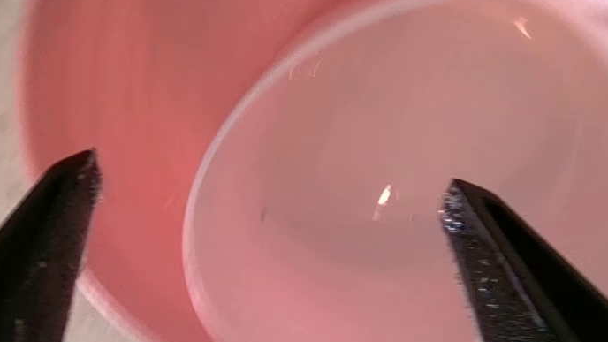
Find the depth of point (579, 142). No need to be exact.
19 cm.
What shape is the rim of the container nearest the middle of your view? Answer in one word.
Round
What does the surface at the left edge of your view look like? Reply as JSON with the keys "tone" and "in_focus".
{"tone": "pale", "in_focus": false}
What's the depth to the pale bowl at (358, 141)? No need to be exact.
19 cm.
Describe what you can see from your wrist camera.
A pale pink, bowl-like container fills much of the view, with a deeper salmon-pink one behind or around it. Dark, speckled gripper fingers come in from the left and right edges. The view is close-up and blurry, with a few small bright reflections inside the paler container.
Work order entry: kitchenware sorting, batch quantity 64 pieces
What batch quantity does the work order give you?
64 pieces
